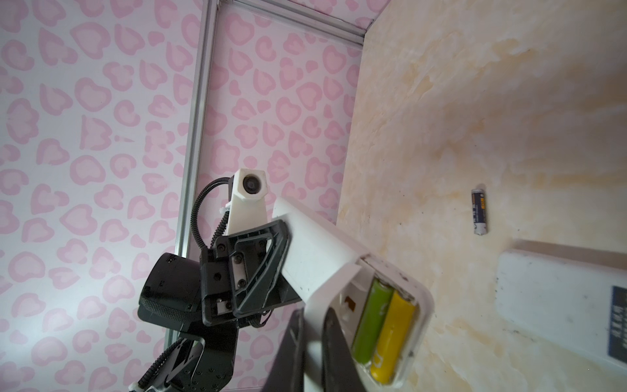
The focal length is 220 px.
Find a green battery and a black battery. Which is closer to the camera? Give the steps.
Green battery: pixel (371, 319), depth ≈ 10.3 cm
Black battery: pixel (479, 211), depth ≈ 21.6 cm
Depths: 10.3 < 21.6
Answer: green battery
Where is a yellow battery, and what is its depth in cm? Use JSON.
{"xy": [394, 336], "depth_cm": 9.8}
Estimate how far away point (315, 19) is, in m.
0.590
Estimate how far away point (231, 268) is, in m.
0.194
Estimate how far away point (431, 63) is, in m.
0.321
